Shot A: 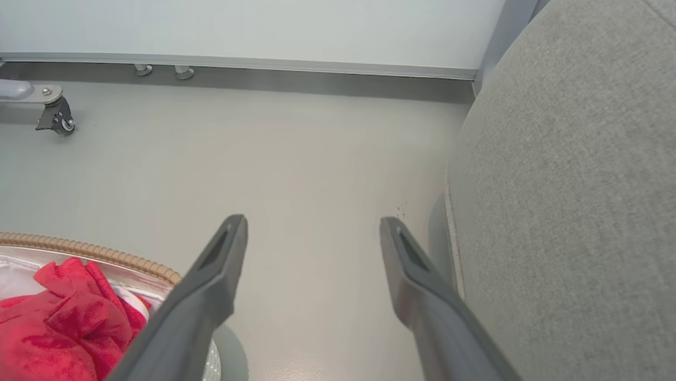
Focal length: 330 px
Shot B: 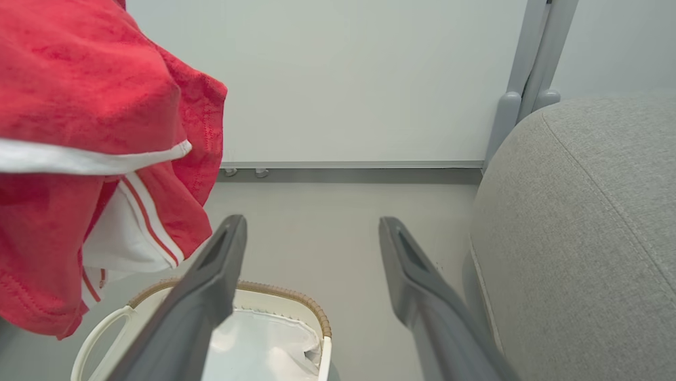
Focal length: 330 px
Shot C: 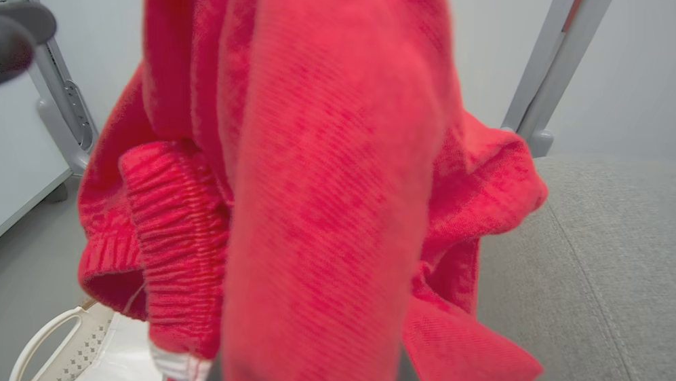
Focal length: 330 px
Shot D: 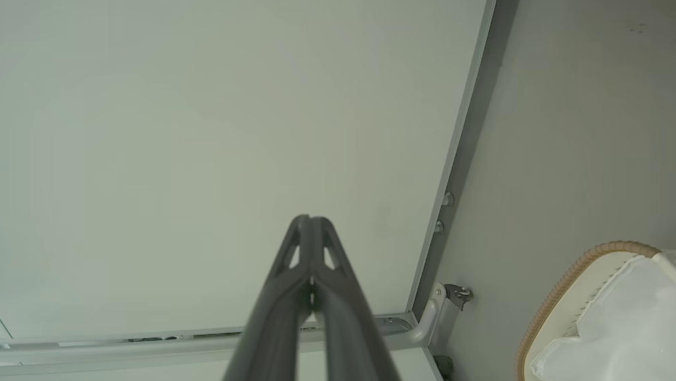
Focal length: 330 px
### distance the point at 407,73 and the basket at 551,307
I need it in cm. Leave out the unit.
47.1

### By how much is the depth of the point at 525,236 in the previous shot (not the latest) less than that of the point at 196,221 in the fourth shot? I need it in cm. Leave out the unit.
39.5

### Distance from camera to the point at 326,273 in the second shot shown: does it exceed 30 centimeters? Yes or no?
yes

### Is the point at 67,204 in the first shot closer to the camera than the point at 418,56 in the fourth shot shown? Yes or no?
yes

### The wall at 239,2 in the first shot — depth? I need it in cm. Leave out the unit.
50.7

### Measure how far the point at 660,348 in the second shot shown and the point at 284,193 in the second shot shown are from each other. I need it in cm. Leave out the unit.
73.0

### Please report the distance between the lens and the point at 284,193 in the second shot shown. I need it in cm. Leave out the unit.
85.9

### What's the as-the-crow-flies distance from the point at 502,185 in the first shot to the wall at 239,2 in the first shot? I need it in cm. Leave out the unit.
47.2

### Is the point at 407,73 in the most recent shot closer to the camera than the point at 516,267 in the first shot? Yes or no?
no

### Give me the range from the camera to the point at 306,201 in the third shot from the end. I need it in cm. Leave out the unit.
83.1

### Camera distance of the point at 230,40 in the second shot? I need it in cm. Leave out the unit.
66.1

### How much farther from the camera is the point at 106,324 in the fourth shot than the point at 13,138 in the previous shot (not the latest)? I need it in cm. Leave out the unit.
28.3

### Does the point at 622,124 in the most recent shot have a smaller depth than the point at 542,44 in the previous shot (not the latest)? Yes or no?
yes

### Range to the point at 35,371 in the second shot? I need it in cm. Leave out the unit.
51.1

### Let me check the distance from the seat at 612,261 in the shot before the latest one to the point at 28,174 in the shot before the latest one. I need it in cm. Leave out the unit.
92.9

